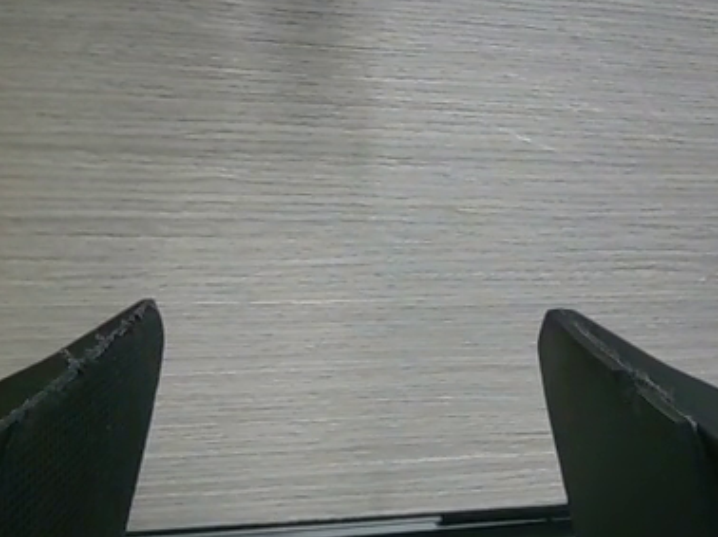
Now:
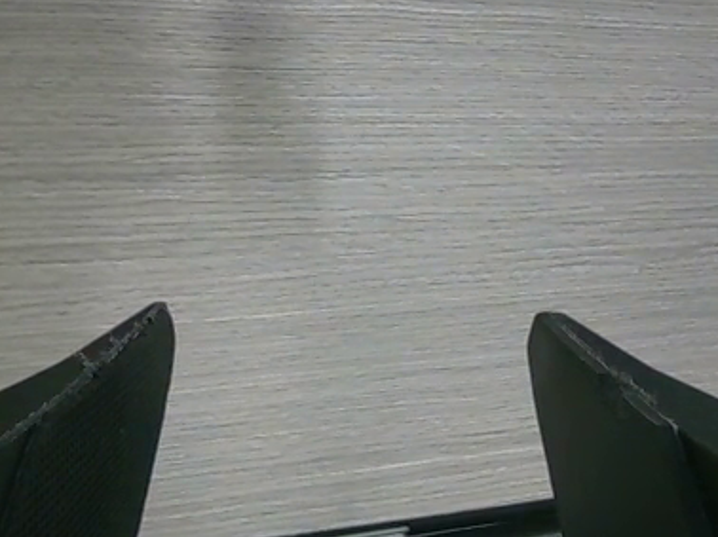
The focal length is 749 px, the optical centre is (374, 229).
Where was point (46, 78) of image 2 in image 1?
[102, 45]
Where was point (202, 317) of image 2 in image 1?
[248, 300]
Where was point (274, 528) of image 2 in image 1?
[307, 511]
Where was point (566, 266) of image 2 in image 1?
[631, 270]
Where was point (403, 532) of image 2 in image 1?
[435, 522]
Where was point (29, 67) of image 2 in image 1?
[85, 32]
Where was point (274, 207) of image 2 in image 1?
[330, 192]
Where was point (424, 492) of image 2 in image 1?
[461, 487]
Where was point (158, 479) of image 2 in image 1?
[195, 456]
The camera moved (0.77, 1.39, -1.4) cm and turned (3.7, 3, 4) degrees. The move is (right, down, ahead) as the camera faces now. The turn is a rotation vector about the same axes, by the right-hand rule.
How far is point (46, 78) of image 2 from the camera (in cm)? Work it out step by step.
Match in image 1: (102, 45)
Lens distortion: small
Corrected for the turn = (102, 45) rotated by (-3.7, -3, -4) degrees = (50, 113)
Shift in y = 113 - 78 = 35 px
Pixels from centre = 113 - 229 = -116 px
Depth = (focal length × move down - pixels from centre × move ahead) / shift = (749 × 1.39 - (-116) × (-1.4)) / 35 = (1041.11 - 162.4) / 35 = 878.71 / 35 = 25.1 cm
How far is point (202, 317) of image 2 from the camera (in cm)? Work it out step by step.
Match in image 1: (248, 300)
Lens distortion: small
Corrected for the turn = (248, 300) rotated by (-3.7, -3, -4) degrees = (213, 360)
Shift in y = 360 - 317 = 43 px
Pixels from centre = 360 - 229 = 131 px
Depth = (focal length × move down - pixels from centre × move ahead) / shift = (749 × 1.39 - 131 × (-1.4)) / 43 = (1041.11 - (-183.4)) / 43 = 1224.51 / 43 = 28.5 cm
